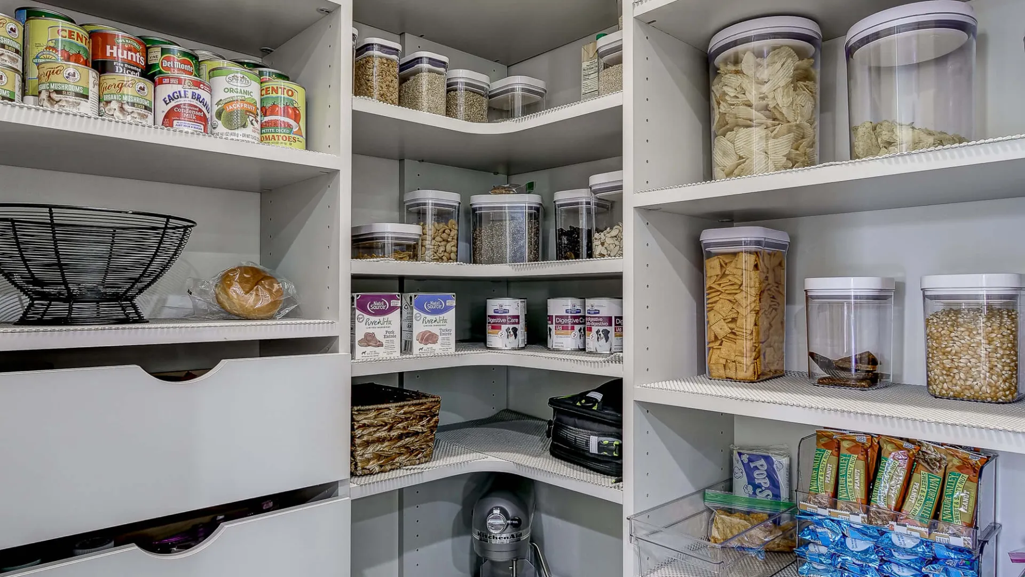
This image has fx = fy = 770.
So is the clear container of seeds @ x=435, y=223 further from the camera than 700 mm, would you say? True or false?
True.

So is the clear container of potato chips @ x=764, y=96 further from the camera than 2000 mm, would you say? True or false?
False.

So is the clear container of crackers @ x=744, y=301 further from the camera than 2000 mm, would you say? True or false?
False.

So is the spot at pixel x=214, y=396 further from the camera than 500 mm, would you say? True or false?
True.

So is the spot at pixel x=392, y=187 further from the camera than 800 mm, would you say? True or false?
True.

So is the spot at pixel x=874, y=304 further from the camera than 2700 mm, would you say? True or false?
False.

